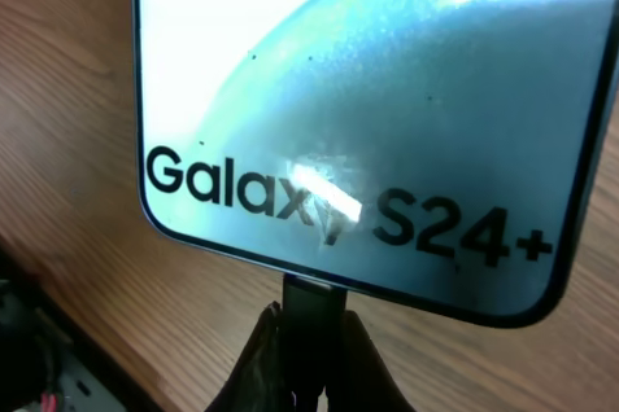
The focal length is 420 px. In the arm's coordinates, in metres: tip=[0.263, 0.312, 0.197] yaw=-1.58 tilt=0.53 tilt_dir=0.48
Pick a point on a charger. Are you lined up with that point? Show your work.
Charger: at (313, 302)
Spot straight below the gripper: (403, 237)
Error right in the image ≈ 0.002 m
Error up in the image ≈ 0.010 m, after correcting for the viewing angle (in raw pixels, the point is below the landing spot)
Image right, in the arm's axes = (cos(yaw), sin(yaw)) = (cos(-1.58), sin(-1.58)) = (-0.009, -1.000)
Image up, in the arm's axes = (-sin(yaw), cos(yaw)) = (1.000, -0.009)
Move = error right * image right + error up * image up = 0.002 * (-0.009, -1.000) + 0.010 * (1.000, -0.009) = (0.010, -0.002) m
Goal = tip + move = (0.263, 0.312) + (0.010, -0.002) = (0.273, 0.310) m
Distance to move = sqrt(0.010^2 + (-0.002)^2) = 0.010 m
Lined up (within 0.02 m)? 0.010 < 0.02, so yes
